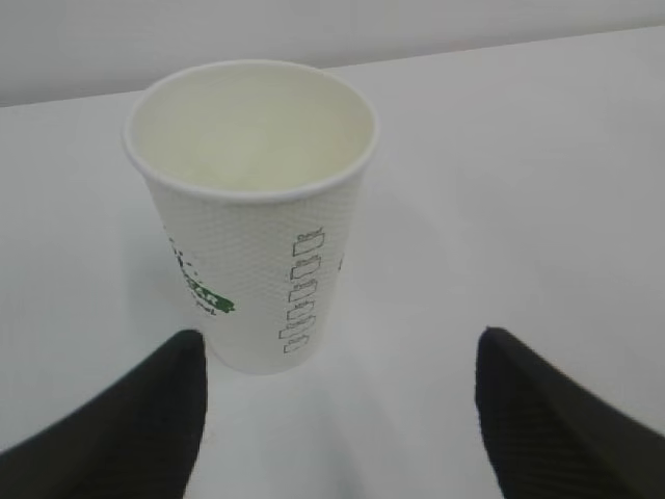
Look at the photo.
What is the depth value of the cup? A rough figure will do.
15 centimetres.
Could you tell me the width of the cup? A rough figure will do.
7 centimetres.
